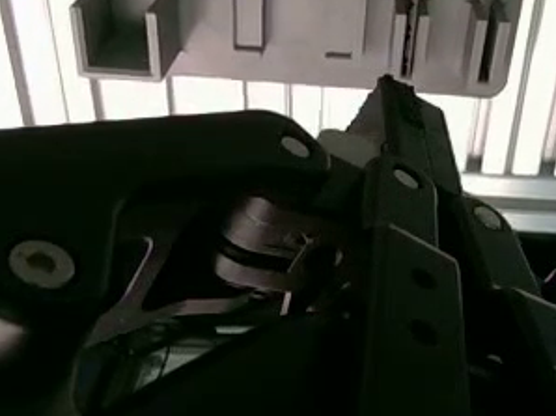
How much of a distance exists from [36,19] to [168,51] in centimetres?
8.0

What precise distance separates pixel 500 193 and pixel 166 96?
0.19 metres

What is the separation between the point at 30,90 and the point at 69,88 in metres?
0.02

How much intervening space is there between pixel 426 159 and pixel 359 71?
0.24 m

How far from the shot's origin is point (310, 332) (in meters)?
0.09

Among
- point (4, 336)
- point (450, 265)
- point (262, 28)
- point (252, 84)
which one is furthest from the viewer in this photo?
point (252, 84)

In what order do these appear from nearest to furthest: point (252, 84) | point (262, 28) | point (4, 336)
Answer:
point (4, 336) < point (262, 28) < point (252, 84)

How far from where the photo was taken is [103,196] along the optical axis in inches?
3.56

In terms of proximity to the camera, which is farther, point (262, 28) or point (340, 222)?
point (262, 28)

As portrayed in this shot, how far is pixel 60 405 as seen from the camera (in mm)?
79

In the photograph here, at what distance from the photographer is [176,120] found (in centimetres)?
10.8

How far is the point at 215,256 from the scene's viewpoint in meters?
0.12

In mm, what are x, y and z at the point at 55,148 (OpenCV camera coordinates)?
(-27, -7, 94)

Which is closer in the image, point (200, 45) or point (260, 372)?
point (260, 372)

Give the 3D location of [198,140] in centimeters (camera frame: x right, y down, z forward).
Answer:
(-1.1, -1.0, 10.6)

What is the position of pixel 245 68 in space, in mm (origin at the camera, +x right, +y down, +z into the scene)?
(-16, -70, 368)

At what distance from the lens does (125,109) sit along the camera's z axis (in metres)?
0.40

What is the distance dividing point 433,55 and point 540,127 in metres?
0.07

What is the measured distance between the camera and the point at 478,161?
1.284ft

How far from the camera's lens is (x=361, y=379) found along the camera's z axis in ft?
0.25

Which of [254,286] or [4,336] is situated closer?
[4,336]

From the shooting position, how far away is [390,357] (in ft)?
0.26

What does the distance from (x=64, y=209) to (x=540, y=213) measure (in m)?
0.36
